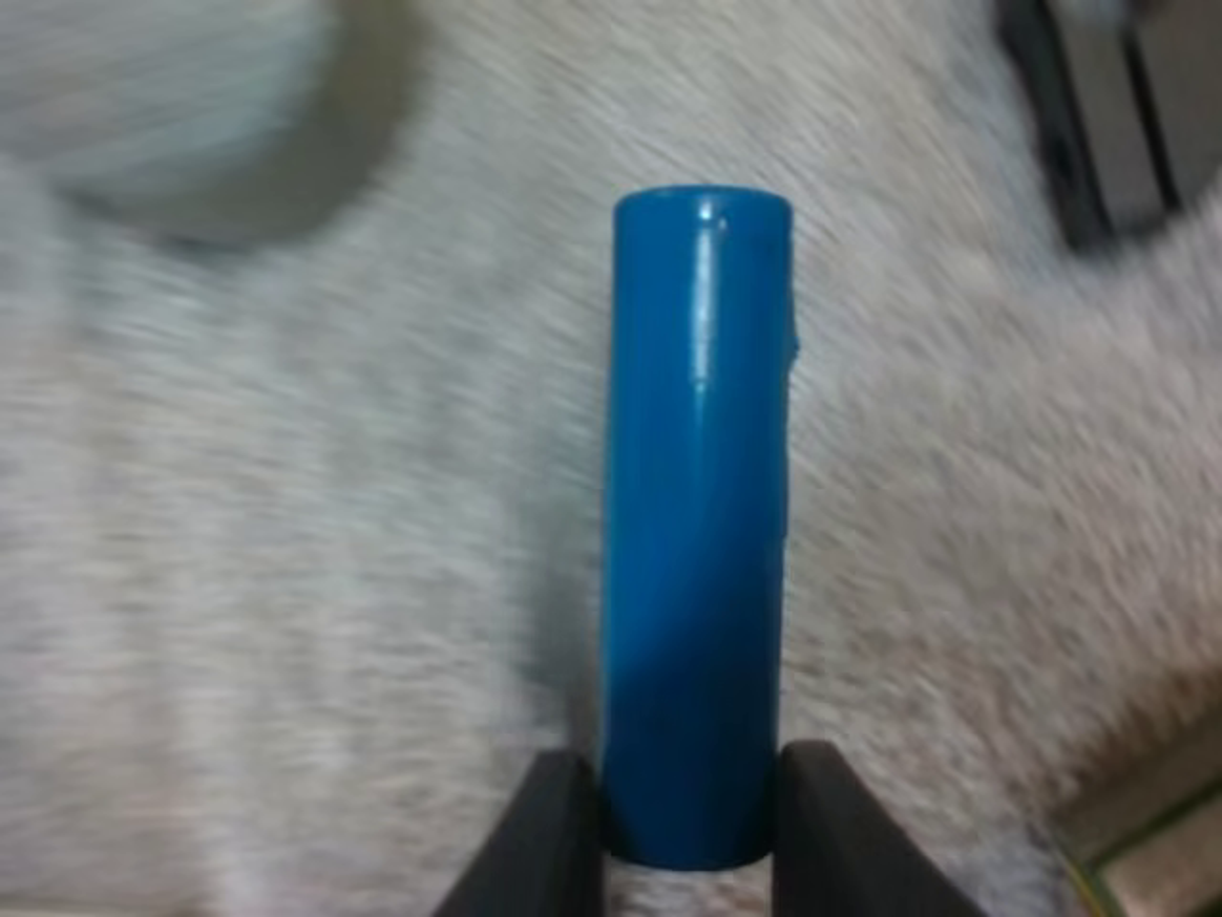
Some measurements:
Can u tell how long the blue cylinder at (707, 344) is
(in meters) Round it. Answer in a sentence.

Based on the photo, the length of the blue cylinder at (707, 344) is estimated at 0.05m.

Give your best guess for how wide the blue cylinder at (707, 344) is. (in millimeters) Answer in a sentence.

The blue cylinder at (707, 344) has a width of 15mm.

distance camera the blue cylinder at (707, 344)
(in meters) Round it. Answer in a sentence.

In this image, the depth of the blue cylinder at (707, 344) is roughly 0.09m.

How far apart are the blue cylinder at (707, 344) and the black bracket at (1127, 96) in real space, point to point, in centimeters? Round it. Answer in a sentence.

The straight-line distance between the blue cylinder at (707, 344) and the black bracket at (1127, 96) is 7cm.

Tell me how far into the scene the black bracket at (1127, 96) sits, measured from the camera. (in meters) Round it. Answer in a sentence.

Relative to the camera, the black bracket at (1127, 96) sits at a depth of 0.13m.

